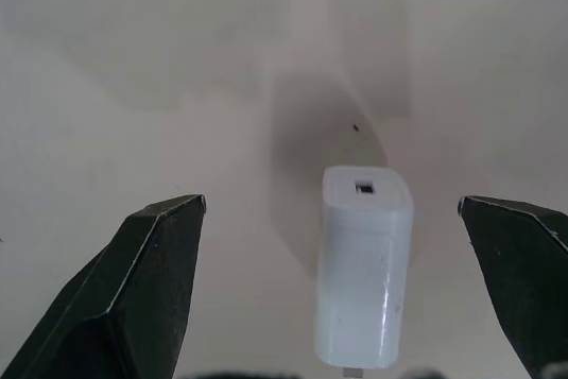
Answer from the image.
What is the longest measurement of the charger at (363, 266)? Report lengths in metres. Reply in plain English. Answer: The physical length of the charger at (363, 266) comes to roughly 0.058 metres.
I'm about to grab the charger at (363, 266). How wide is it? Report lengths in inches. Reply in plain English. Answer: From the image, the width of the charger at (363, 266) is estimated at 0.9 inches.
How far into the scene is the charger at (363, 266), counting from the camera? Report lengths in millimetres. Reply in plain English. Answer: The range from the camera to the charger at (363, 266) is 108 millimetres.
